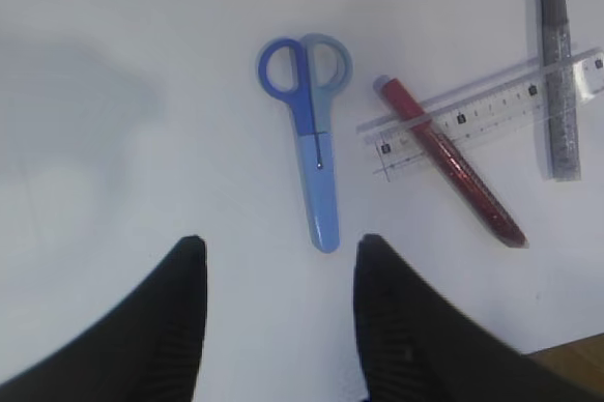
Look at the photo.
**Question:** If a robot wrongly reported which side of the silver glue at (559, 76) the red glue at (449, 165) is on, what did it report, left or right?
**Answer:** right

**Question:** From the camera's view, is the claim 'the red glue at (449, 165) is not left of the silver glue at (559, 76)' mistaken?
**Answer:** yes

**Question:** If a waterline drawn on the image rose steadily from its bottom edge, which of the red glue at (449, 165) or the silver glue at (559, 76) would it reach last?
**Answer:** the silver glue

